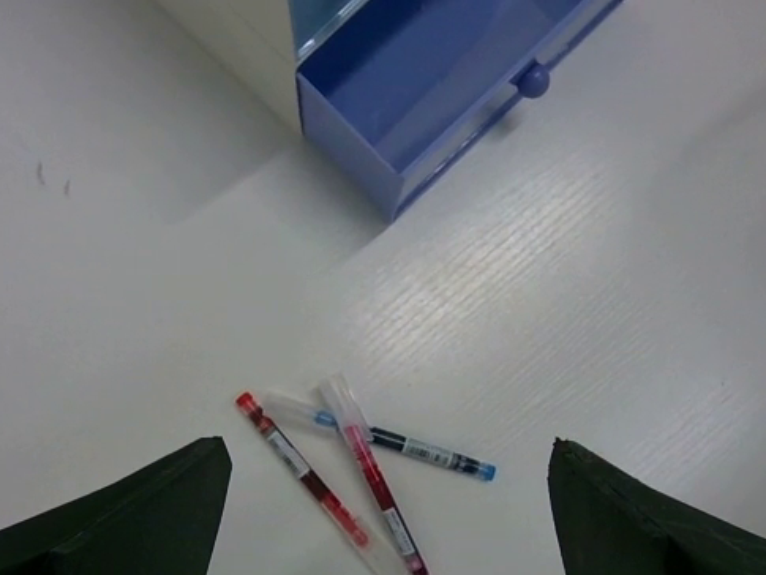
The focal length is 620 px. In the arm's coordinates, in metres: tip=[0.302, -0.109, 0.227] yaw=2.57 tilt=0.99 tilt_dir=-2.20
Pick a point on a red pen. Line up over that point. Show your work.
Red pen: pixel (343, 406)
Spot straight below the gripper: (367, 452)
Error right in the image ≈ -0.013 m
Error up in the image ≈ 0.026 m
Image right, in the arm's axes = (cos(yaw), sin(yaw)) = (cos(2.57), sin(2.57)) = (-0.841, 0.541)
Image up, in the arm's axes = (-sin(yaw), cos(yaw)) = (-0.541, -0.841)
Move = error right × image right + error up × image up = -0.013 × (-0.841, 0.541) + 0.026 × (-0.541, -0.841) = (-0.003, -0.029) m
New position = tip + move = (0.302, -0.109) + (-0.003, -0.029) = (0.299, -0.138) m
Distance to move = √((-0.003)² + (-0.029)²) = 0.029 m
Lined up already (within 0.02 m)? 0.029 ≥ 0.02, so no
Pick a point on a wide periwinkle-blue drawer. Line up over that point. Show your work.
Wide periwinkle-blue drawer: pixel (416, 76)
Spot straight below the gripper: (367, 452)
Error right in the image ≈ 0.031 m
Error up in the image ≈ 0.231 m
Image right, in the arm's axes = (cos(yaw), sin(yaw)) = (cos(2.57), sin(2.57)) = (-0.841, 0.541)
Image up, in the arm's axes = (-sin(yaw), cos(yaw)) = (-0.541, -0.841)
Move = error right × image right + error up × image up = 0.031 × (-0.841, 0.541) + 0.231 × (-0.541, -0.841) = (-0.151, -0.177) m
New position = tip + move = (0.302, -0.109) + (-0.151, -0.177) = (0.151, -0.286) m
Distance to move = √((-0.151)² + (-0.177)²) = 0.233 m
Lined up already (within 0.02 m)? 0.233 ≥ 0.02, so no
